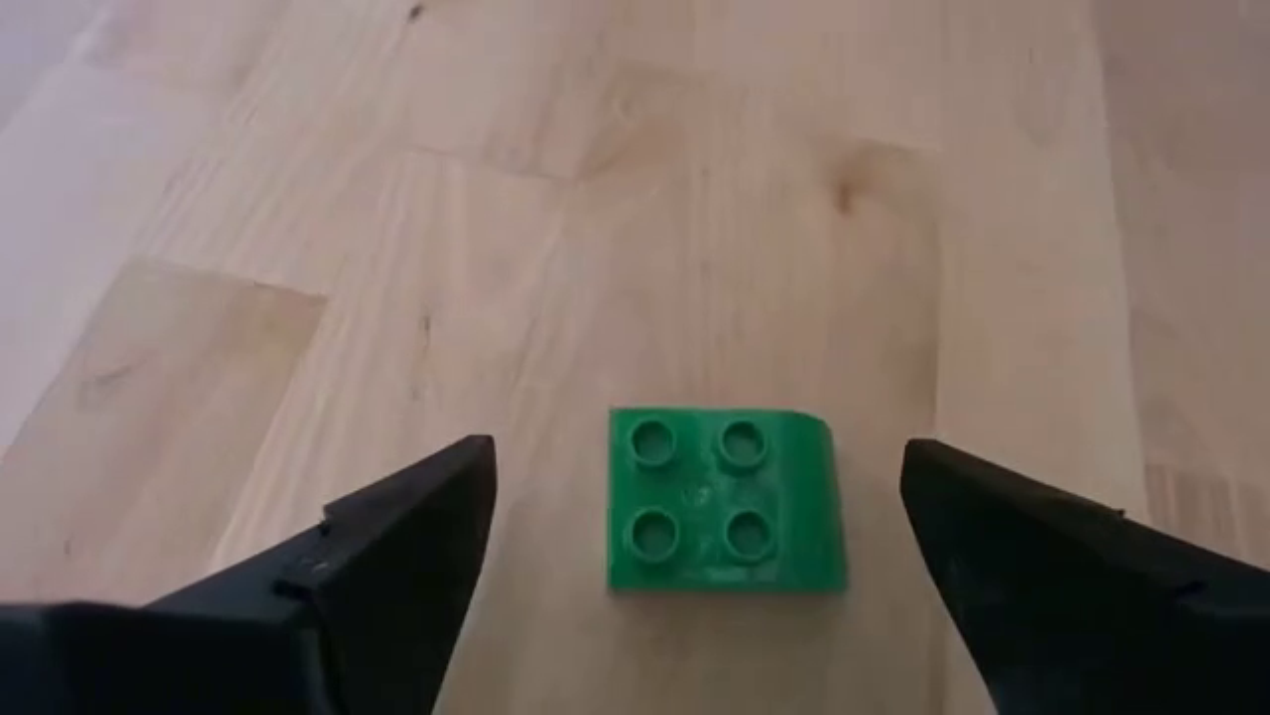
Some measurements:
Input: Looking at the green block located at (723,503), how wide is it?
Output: roughly 0.032 m
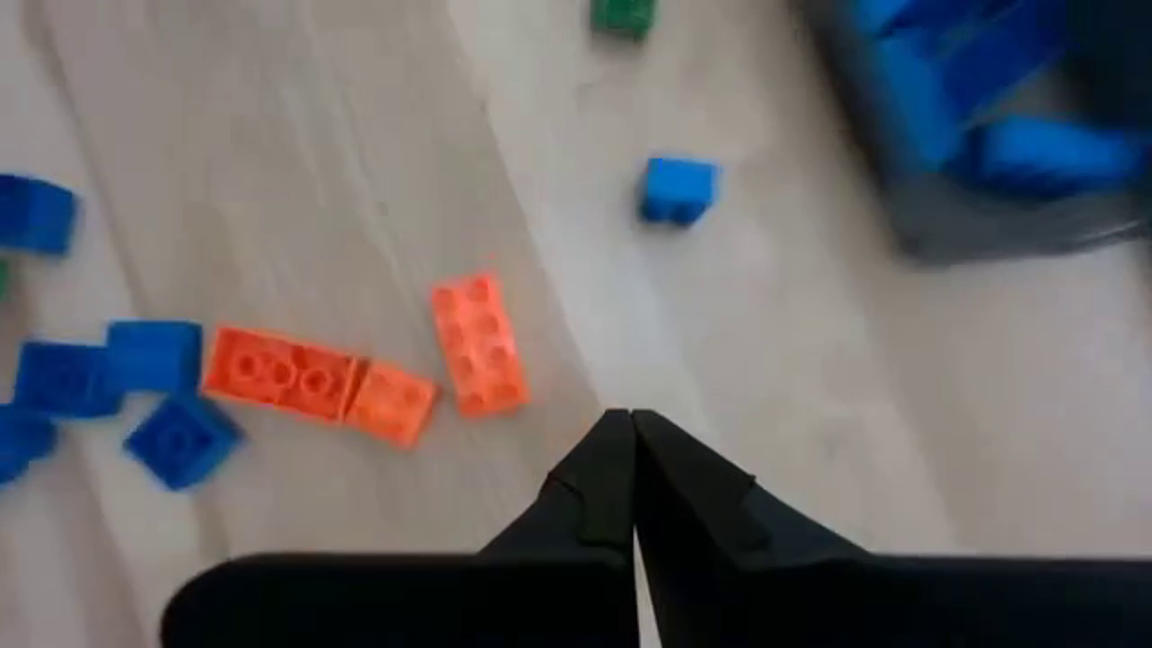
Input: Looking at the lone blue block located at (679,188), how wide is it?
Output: roughly 0.032 m
